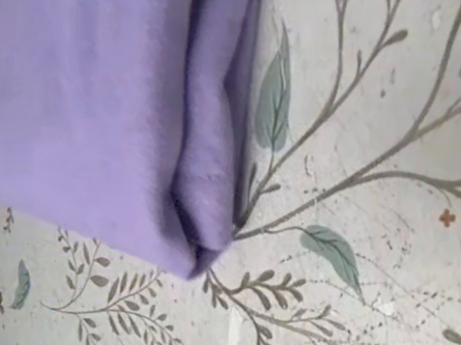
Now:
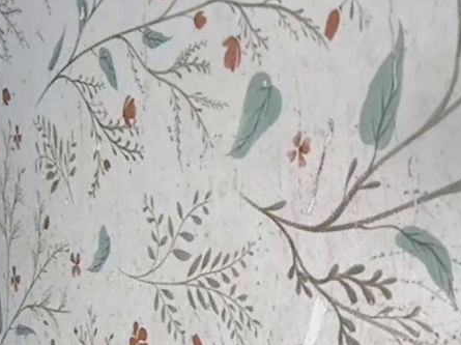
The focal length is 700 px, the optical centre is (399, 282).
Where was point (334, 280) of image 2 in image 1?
[246, 288]
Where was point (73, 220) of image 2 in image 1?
out of view
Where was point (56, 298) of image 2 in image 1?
out of view
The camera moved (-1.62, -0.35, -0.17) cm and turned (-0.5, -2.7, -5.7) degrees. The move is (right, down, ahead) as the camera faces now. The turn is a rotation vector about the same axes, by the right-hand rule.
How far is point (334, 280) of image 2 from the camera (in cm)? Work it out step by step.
In image 1: (246, 288)
Lens distortion: small
Without the rotation = (246, 288) rotated by (0.5, 2.7, 5.7) degrees = (281, 268)
Shift in x = 281 − 334 = -53 px
Pixels from centre = 281 − 399 = -118 px
Depth = (focal length × move right − pixels from centre × move ahead) ÷ shift = (700 × (-1.62) − (-118) × (-0.17)) ÷ (-53) = (-1134 − 20.06) ÷ (-53) = -1154.06 ÷ (-53) = 21.8 cm
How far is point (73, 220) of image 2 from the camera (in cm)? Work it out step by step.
In image 1: out of view, so can't triangulate
Estimated depth ≈ 34.4 cm
